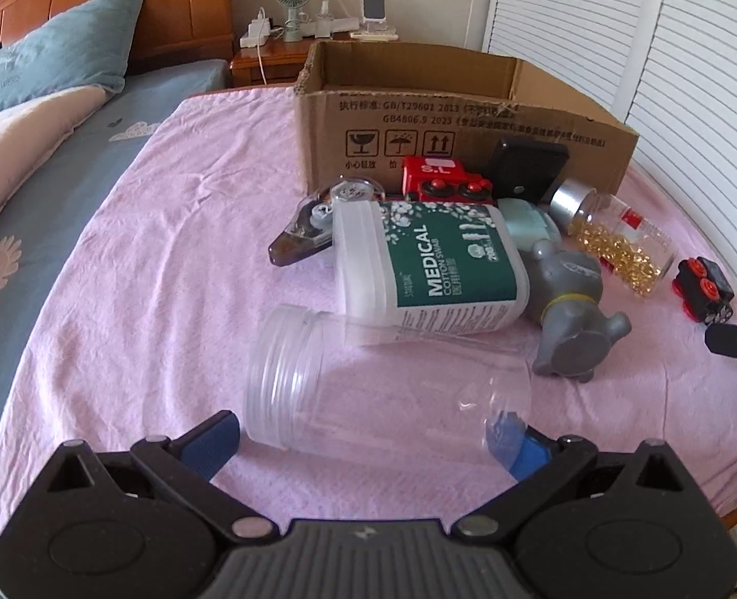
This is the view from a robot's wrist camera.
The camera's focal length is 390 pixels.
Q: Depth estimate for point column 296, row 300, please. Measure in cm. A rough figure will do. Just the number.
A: 20
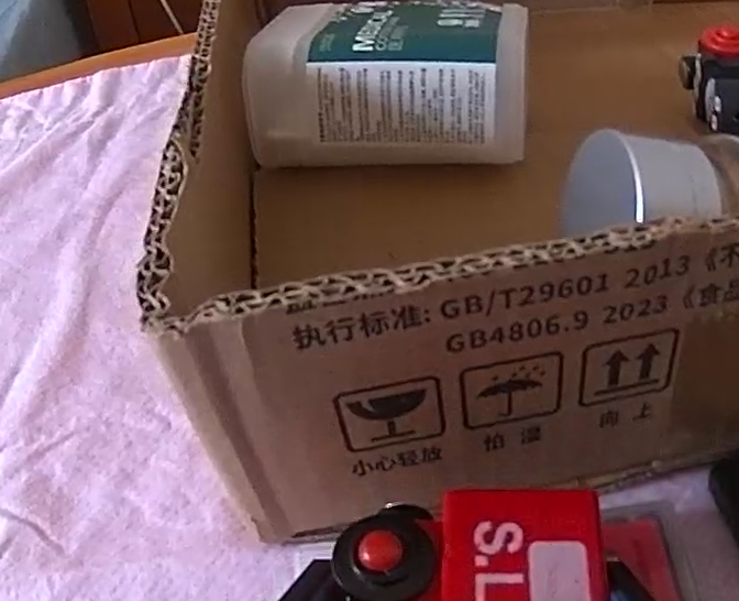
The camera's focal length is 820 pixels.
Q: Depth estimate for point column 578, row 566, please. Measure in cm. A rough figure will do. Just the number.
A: 13
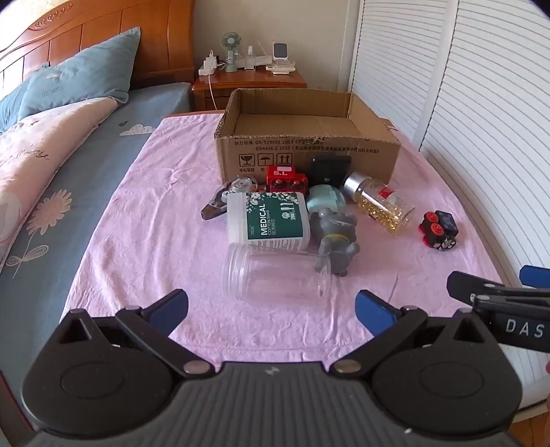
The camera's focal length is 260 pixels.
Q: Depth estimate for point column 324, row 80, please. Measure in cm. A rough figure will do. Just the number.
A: 127
